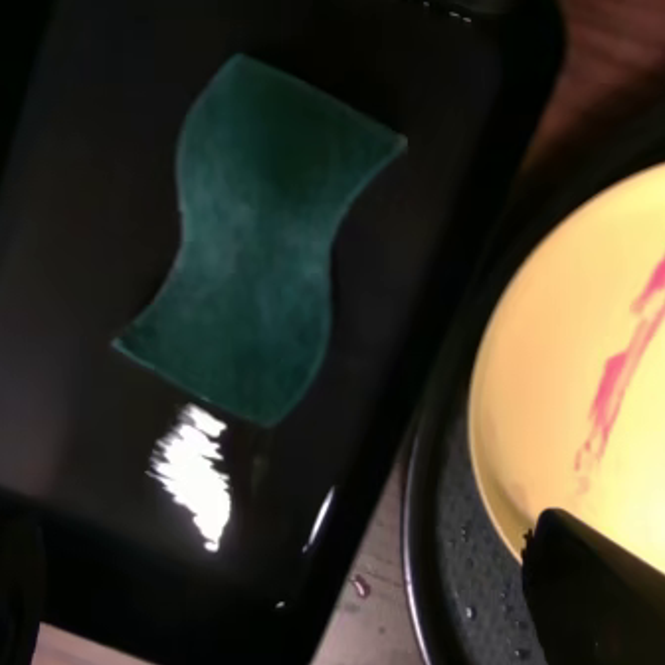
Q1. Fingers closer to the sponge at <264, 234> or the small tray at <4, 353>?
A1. The sponge.

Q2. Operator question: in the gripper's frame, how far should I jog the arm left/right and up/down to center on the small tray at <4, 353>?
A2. Left 4.6 inches, down 2.4 inches.

